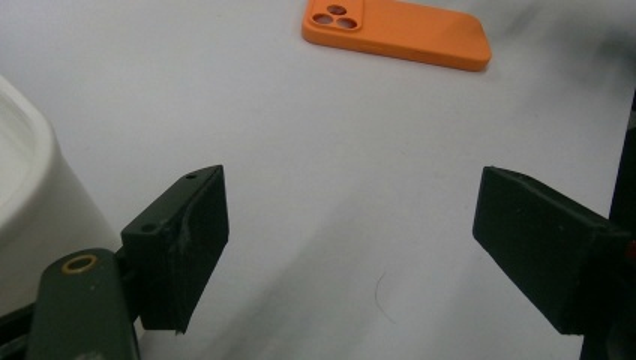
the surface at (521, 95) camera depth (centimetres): 24
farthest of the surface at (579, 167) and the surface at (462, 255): surface at (579, 167)
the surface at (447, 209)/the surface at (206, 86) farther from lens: surface at (206, 86)
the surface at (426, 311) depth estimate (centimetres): 14
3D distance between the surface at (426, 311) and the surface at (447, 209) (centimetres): 6
